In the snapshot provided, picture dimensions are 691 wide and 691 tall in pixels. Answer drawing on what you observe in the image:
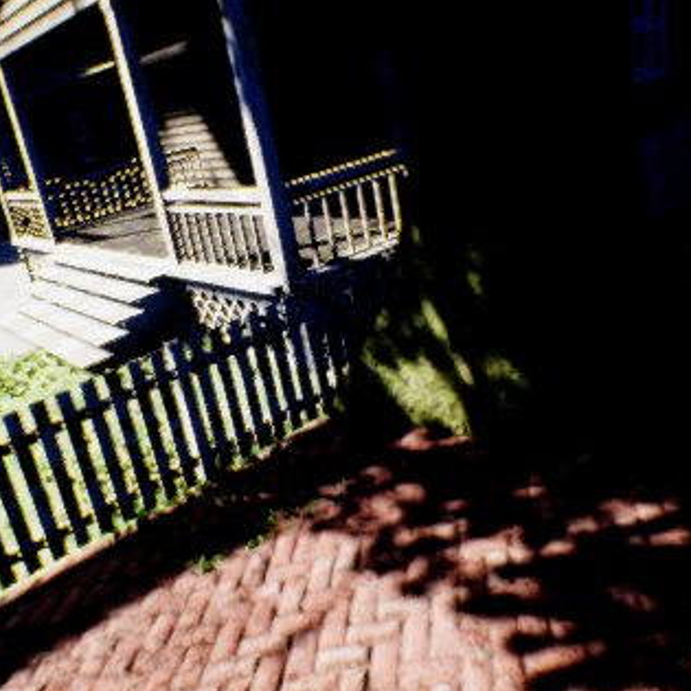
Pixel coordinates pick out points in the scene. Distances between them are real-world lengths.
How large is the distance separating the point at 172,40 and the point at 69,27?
18.8 ft

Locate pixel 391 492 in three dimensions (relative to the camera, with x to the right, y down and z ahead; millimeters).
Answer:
(320, 1109, 5469)

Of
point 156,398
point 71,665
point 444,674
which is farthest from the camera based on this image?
point 156,398

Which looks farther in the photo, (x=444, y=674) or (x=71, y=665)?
(x=71, y=665)

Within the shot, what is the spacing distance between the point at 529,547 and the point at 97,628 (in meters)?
2.84

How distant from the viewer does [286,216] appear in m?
7.25

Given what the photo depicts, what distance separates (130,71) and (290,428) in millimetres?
4989

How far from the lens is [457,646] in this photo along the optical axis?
4.01m

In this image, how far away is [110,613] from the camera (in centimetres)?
466

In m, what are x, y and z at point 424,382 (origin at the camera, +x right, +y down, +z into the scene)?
(0.63, 0.30, 6.05)

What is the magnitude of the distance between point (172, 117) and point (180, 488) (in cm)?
1413

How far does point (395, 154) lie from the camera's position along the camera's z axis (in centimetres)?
819

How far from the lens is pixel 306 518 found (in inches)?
209

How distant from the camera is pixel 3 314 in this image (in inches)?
513

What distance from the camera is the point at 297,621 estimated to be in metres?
4.35

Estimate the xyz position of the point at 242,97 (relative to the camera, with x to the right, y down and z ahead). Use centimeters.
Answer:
(-105, -247, 680)

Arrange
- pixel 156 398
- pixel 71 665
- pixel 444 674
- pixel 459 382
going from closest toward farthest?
pixel 444 674 → pixel 71 665 → pixel 459 382 → pixel 156 398

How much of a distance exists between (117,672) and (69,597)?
0.93m

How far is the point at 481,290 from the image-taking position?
207 inches

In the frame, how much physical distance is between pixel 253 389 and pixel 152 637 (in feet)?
7.49

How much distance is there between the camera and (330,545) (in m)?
4.99

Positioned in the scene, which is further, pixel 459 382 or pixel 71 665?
pixel 459 382
